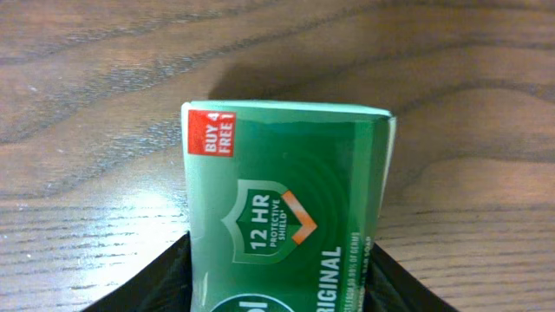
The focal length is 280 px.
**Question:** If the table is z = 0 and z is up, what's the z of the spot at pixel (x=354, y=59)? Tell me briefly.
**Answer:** It's 0.0 cm up.

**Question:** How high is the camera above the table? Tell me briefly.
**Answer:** The camera is at 9.5 cm.

